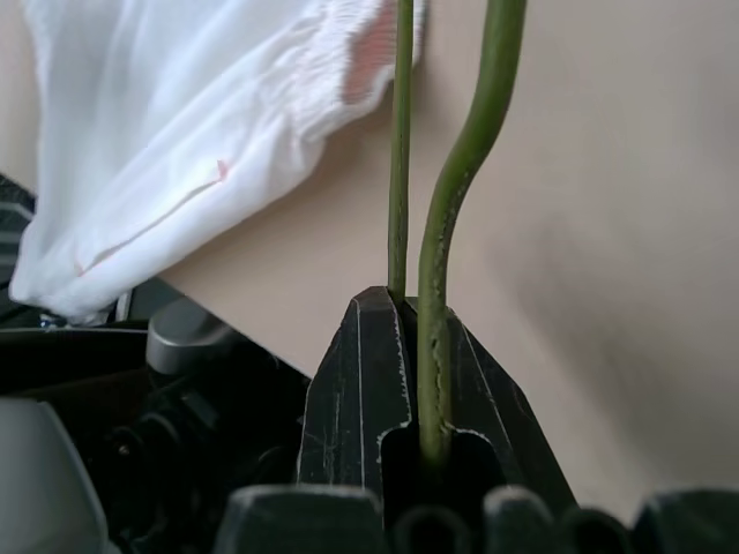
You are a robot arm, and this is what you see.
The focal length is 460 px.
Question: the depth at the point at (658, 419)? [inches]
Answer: 4.9 inches

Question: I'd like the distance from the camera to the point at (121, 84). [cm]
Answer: 27.6 centimeters

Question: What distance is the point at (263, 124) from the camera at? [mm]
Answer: 176 millimeters

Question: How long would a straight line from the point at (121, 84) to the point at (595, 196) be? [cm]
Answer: 27.5 centimeters

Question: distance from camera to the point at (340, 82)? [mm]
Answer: 158 millimeters

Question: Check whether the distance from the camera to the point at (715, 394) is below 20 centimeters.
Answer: yes

